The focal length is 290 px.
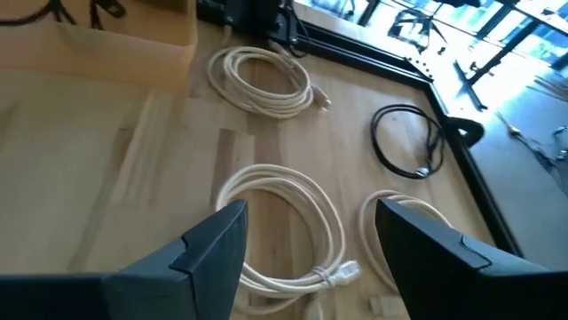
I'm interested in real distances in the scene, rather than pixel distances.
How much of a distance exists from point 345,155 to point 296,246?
0.532 feet

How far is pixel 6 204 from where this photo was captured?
0.752ft

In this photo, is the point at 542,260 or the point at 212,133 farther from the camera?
the point at 542,260

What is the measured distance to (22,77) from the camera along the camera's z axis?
11.66 inches

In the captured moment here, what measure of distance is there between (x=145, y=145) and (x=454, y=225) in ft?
1.37

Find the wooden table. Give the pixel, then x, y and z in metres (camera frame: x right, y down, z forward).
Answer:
[106, 169], at (-0.177, 0.008, 0.274)

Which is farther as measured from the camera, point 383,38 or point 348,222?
point 383,38

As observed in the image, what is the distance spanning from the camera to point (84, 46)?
292 millimetres

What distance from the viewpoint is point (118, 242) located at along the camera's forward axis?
0.24 meters

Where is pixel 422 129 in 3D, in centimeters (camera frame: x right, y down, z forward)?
(24.3, -5.7, 52.0)

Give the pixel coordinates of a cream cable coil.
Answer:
(284, 226)

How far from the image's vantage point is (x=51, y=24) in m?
0.27

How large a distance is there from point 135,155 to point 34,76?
0.14m

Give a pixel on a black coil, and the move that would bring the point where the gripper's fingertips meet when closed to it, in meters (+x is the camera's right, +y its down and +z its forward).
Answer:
[410, 141], offset (0.194, -0.051, 0.374)

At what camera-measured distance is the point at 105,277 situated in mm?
35

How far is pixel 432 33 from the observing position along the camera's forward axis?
10.632ft

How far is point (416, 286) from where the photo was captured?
0.261ft

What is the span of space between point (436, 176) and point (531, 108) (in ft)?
12.24

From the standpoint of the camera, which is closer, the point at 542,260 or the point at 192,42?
the point at 192,42

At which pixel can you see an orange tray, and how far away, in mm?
[116,40], 293 mm

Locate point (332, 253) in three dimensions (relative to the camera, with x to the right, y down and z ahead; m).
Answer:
(0.045, 0.097, 0.300)
